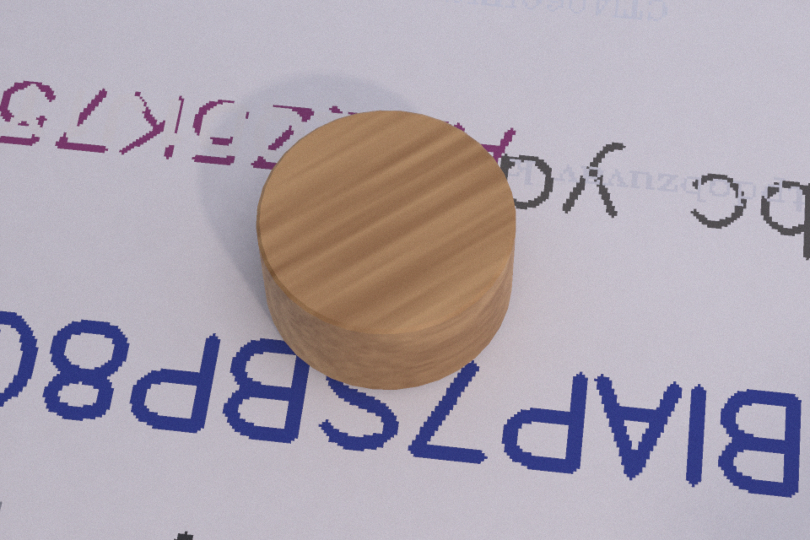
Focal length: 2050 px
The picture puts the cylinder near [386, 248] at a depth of 16.9 inches.
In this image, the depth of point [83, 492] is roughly 17.0 inches.
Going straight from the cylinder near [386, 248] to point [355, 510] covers 2.2 inches.
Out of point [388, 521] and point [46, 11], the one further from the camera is point [46, 11].
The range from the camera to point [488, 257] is 16.8 inches.
